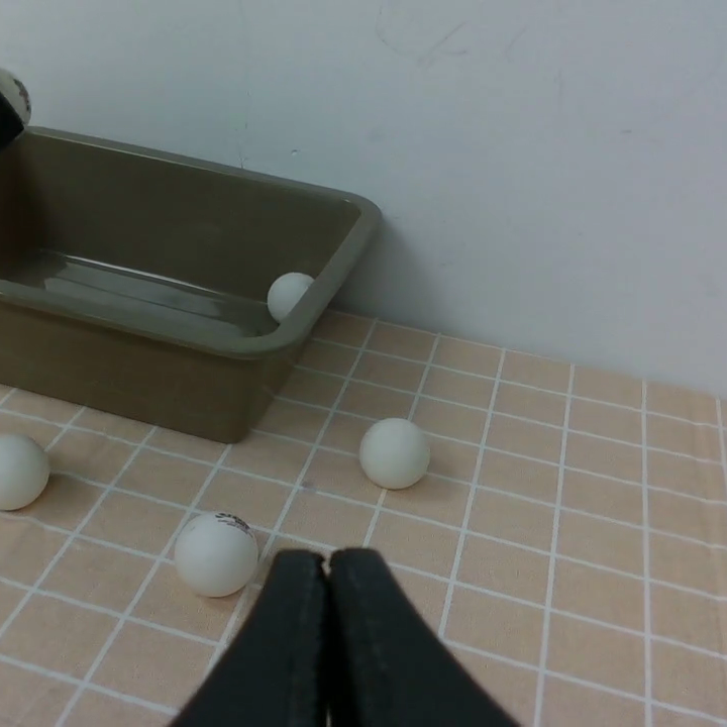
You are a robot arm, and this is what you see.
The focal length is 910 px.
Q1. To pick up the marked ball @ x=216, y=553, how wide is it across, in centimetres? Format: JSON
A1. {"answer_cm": 4.1}

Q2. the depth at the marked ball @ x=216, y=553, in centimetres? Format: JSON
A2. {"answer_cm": 42.5}

